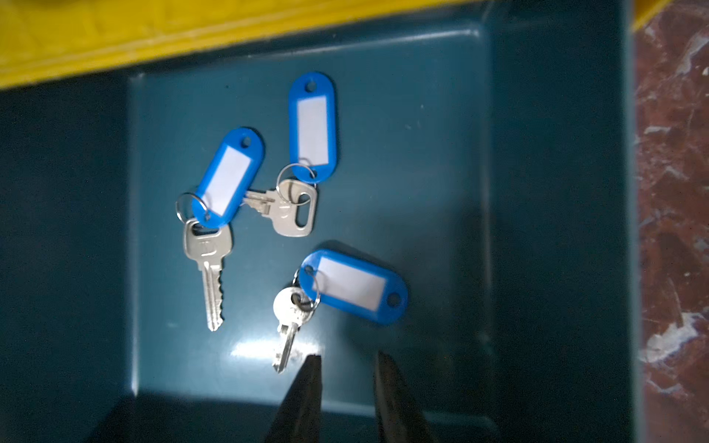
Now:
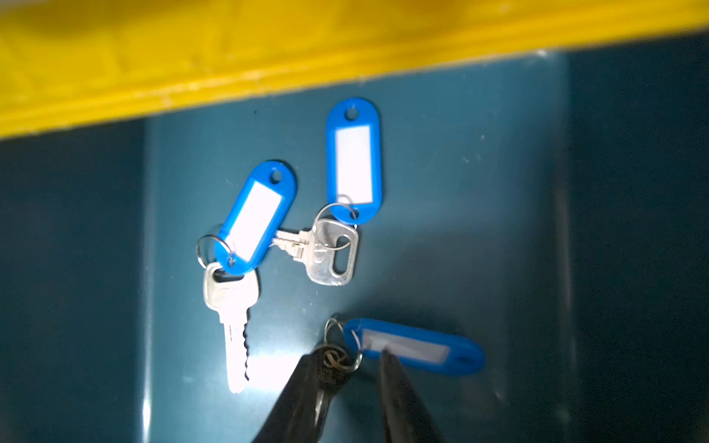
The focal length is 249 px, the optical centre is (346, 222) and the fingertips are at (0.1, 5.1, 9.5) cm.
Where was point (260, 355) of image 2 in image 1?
[234, 300]
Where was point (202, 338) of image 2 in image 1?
[184, 289]
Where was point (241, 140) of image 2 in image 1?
[215, 110]
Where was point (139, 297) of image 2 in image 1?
[126, 251]
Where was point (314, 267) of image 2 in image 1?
[279, 222]
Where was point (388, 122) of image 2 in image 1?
[343, 93]
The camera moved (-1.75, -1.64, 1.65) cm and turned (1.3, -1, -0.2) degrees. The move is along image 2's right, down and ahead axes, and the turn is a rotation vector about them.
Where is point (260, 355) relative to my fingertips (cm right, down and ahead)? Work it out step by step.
Match in image 1: (234, 300)
Lens distortion: small
Corrected for the turn = (234, 300) rotated by (-1.3, 1, 0.2) degrees = (238, 305)
Disparity in y = 305 - 355 = -50 px
Pixels from centre = 305 - 222 = 83 px
Depth = (focal length * move down - pixels from centre * move ahead) / disparity = (249 * (-1.64) - 83 * 1.65) / (-50) = (-408.36 - 136.95) / (-50) = -545.31 / (-50) = 10.9 cm
Right of the camera ~ -3.8 cm
Down from the camera ~ 5.4 cm
From the fingertips = (right, down, depth) - fingertips = (-3.8, 5.4, 10.9) - (0.1, 5.1, 9.5) = (-3.9, 0.3, 1.4) cm
Would closing now pinch that exact spot? maybe
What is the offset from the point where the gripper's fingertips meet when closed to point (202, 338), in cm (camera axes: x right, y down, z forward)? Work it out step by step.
Match in image 1: (184, 289)
Lens distortion: small
Corrected for the turn = (184, 289) rotated by (-1.3, 1, 0.2) degrees = (189, 294)
Disparity in y = 294 - 338 = -44 px
Pixels from centre = 294 - 222 = 72 px
Depth = (focal length * move down - pixels from centre * move ahead) / disparity = (249 * (-1.64) - 72 * 1.65) / (-44) = (-408.36 - 118.8) / (-44) = -527.16 / (-44) = 12.0 cm
Right of the camera ~ -6.9 cm
Down from the camera ~ 5.2 cm
From the fingertips = (right, down, depth) - fingertips = (-6.9, 5.2, 12.0) - (0.1, 5.1, 9.5) = (-7.0, 0.1, 2.5) cm
Would closing now pinch that exact spot? no
